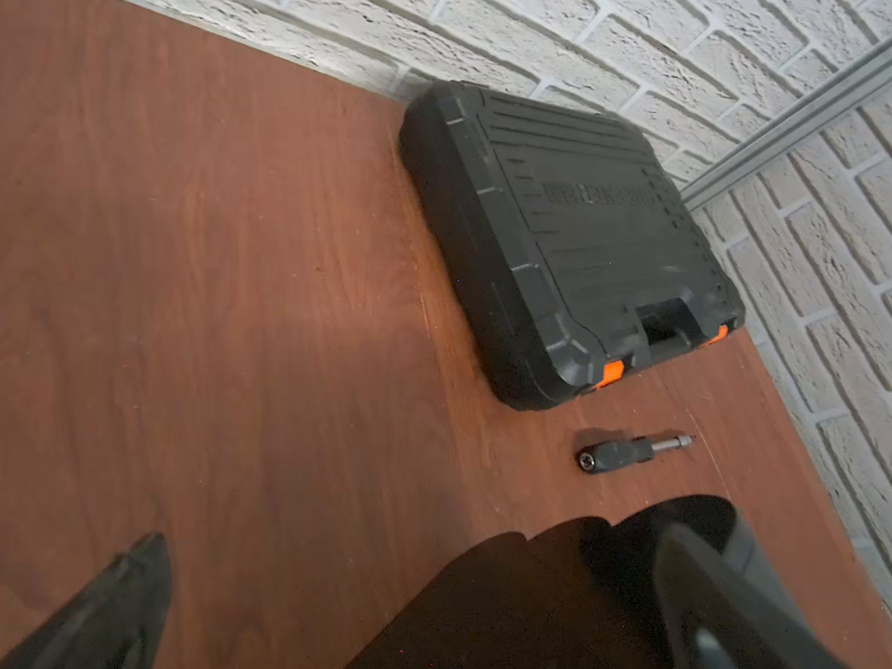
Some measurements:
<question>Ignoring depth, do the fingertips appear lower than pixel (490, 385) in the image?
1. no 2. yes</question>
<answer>2.</answer>
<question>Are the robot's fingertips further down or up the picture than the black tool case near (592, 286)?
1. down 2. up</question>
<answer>1.</answer>
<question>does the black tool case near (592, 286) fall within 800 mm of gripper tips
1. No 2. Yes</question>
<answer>2.</answer>
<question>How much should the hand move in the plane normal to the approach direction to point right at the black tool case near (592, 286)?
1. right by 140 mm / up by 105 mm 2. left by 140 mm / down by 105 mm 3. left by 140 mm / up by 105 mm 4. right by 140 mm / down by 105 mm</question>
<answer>4.</answer>
